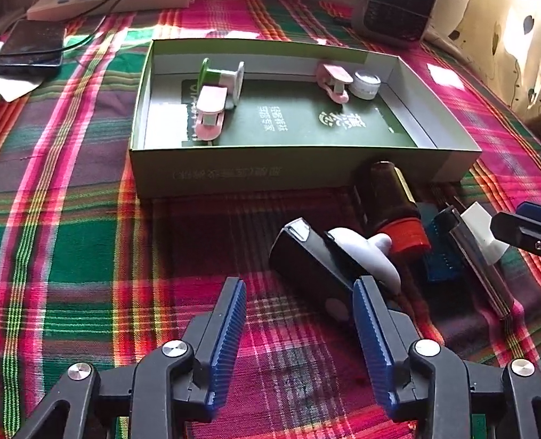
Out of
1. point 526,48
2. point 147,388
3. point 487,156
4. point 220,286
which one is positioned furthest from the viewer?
point 526,48

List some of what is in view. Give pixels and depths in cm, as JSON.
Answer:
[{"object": "black block", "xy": [314, 260], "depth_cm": 14.3}]

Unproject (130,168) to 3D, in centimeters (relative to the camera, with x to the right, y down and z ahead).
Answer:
(-8.8, -3.1, 19.1)

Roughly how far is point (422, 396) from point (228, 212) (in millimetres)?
142

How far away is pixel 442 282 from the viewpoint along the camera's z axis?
0.17m

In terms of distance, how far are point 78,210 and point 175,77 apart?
0.15 m

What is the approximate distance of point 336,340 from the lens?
147 mm

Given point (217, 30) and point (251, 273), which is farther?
point (217, 30)

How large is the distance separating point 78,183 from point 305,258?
0.474ft

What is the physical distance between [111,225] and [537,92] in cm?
72.4

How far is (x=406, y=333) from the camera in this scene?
0.277 feet

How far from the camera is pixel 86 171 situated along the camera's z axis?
0.605 feet

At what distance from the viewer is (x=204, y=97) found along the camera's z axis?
20.6 cm

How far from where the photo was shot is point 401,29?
1.286ft

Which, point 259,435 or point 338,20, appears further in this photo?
point 338,20

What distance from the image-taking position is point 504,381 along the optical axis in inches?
2.38

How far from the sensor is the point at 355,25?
41.0 centimetres

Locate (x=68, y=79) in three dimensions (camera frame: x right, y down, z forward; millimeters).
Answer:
(-192, -126, 244)
